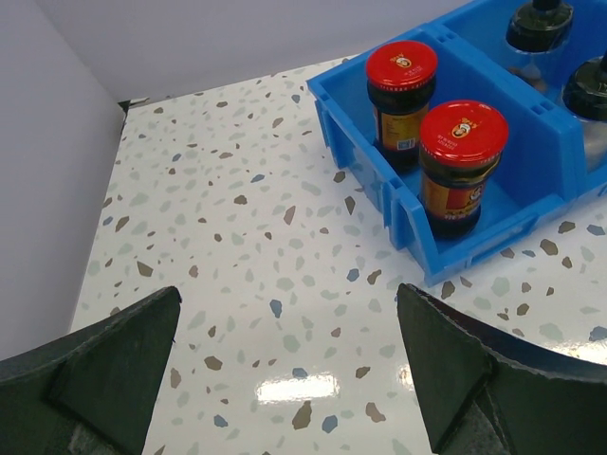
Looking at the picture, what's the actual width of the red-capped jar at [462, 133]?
About 2 in

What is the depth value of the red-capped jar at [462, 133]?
About 11 in

